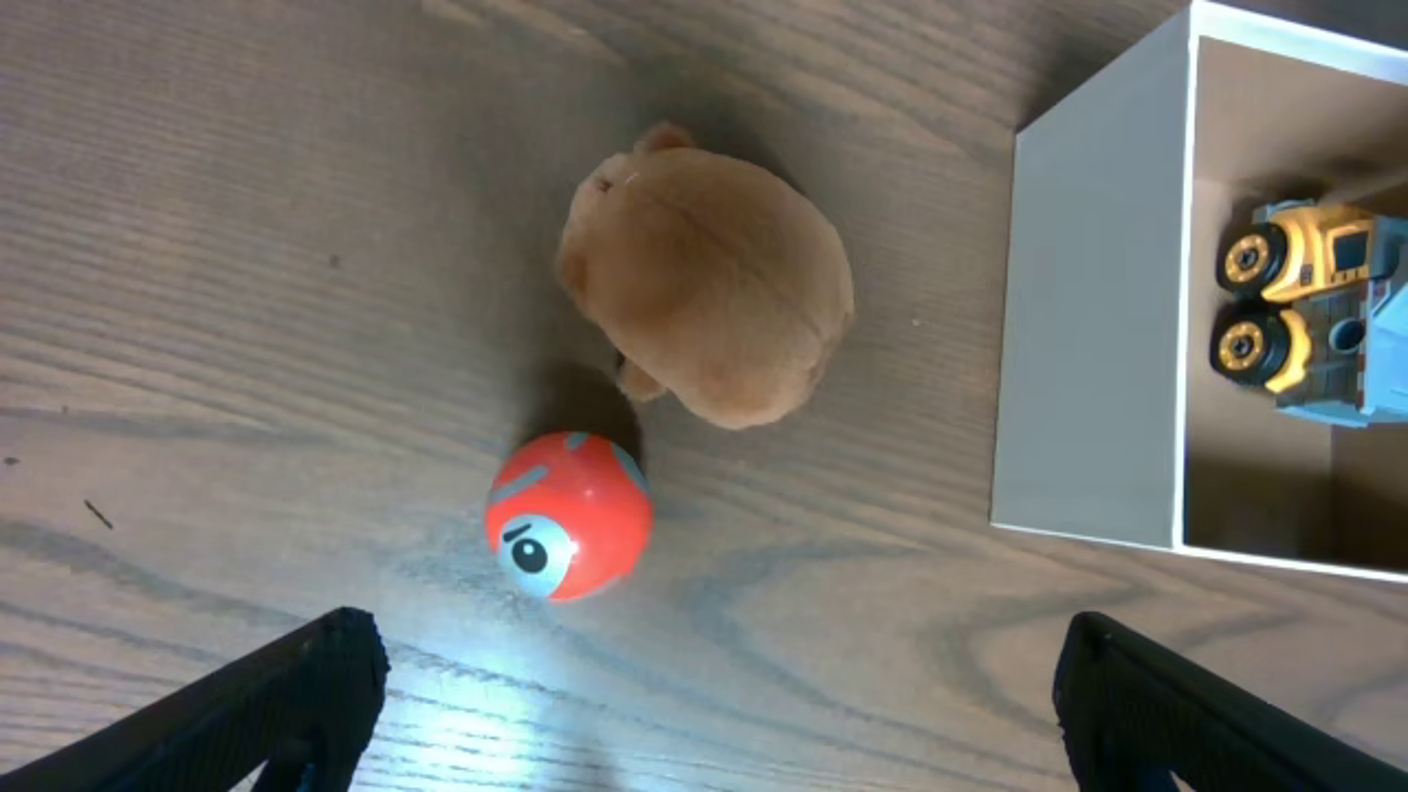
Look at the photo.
The orange ball measures 5.4cm across.
To fit around the eye, the fingers should spread 2.4cm.
In reality, the brown plush toy is 10.2cm wide.
From the viewpoint of this photo, the orange ball is 23.1cm away.
From the lens, the brown plush toy is about 22.5cm away.
For the wheeled yellow truck versus the eye, the deeper object is the wheeled yellow truck.
